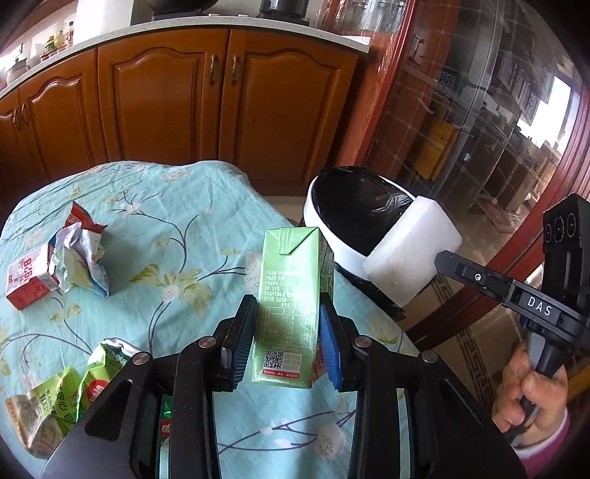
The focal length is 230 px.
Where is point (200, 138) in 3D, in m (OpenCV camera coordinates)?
(-0.295, -0.365, 0.706)

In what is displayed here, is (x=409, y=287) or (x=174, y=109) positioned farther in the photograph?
(x=174, y=109)

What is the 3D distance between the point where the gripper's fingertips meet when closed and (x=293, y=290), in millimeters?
28

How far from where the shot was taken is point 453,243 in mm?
134

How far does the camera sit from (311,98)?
682 millimetres

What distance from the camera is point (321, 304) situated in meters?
0.101

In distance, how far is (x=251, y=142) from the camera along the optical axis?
0.774 m

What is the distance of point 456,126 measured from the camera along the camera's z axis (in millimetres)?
772

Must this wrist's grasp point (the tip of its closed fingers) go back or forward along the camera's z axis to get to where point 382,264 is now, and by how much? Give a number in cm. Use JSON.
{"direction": "forward", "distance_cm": 2.3}

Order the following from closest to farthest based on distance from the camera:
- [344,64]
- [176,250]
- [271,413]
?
1. [271,413]
2. [176,250]
3. [344,64]

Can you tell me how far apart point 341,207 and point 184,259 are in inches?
9.99

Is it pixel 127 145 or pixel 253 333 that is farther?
pixel 127 145

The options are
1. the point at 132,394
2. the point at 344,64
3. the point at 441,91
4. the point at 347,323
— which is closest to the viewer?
the point at 132,394

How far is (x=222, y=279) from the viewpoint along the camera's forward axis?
0.205m

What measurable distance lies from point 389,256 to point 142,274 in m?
0.219

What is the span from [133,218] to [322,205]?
24.9 centimetres

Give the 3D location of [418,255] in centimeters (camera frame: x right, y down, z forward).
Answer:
(9.6, 1.0, 14.2)

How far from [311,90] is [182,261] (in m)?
0.730

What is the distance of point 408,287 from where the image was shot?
150mm

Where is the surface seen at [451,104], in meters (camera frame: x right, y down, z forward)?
(0.825, -0.681, 0.736)

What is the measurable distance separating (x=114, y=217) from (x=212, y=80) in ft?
1.887

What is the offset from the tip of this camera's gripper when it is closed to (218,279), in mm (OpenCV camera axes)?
(-61, 0, 73)

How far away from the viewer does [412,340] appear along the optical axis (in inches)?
20.53

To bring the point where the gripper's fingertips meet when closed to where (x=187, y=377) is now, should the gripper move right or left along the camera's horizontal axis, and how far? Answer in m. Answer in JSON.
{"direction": "left", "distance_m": 0.029}

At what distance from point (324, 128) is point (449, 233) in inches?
30.60

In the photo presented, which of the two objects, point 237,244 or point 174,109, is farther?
point 174,109

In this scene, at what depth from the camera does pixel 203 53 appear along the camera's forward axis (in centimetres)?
48.0
